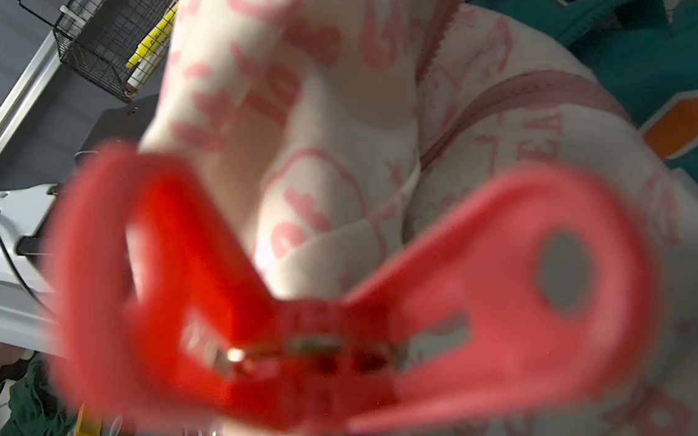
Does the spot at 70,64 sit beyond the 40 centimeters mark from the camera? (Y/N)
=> Y
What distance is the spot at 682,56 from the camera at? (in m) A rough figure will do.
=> Maybe 0.19 meters.
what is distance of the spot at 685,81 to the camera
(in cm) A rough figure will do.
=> About 19 centimeters from the camera.
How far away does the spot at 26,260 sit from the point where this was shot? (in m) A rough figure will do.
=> Around 0.26 meters.
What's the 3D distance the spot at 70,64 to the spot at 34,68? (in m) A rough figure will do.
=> About 0.05 meters.
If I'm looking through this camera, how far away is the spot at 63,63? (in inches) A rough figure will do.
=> Around 22 inches.
